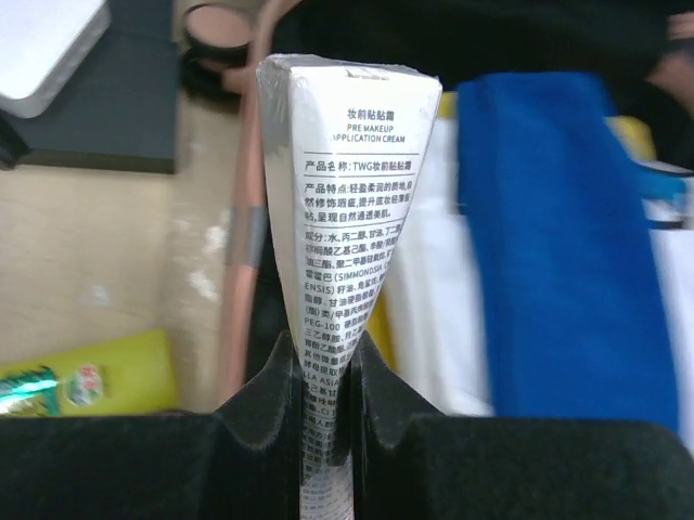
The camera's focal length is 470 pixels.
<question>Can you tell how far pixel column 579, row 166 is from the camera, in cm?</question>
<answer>~31.4 centimeters</answer>
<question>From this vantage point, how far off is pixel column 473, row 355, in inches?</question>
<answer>~10.0 inches</answer>
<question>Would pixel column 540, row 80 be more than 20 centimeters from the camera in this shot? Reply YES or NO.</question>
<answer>YES</answer>
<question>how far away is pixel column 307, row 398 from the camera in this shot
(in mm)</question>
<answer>~90 millimeters</answer>
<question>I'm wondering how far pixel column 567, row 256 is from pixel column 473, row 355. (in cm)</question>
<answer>~9.4 centimeters</answer>
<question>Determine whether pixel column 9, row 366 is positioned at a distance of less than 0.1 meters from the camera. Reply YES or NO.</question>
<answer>NO</answer>
